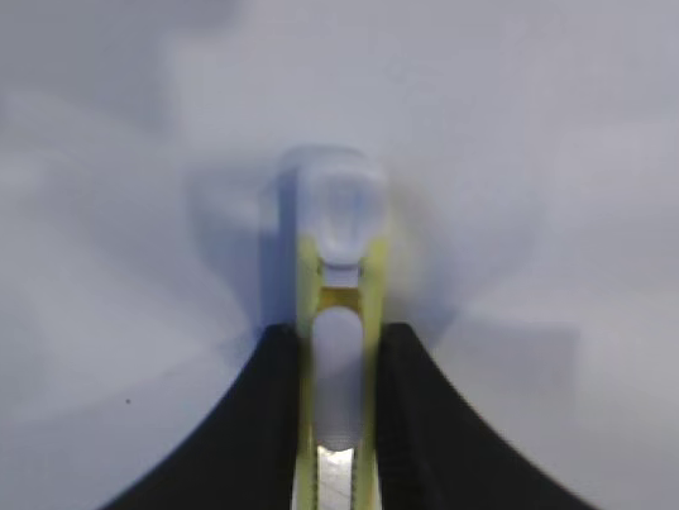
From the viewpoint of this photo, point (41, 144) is 108 millimeters away.
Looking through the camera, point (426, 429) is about 83 millimeters away.
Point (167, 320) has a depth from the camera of 119 millimeters.
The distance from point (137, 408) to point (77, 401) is 12 millimeters.
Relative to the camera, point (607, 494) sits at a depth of 132 millimeters.
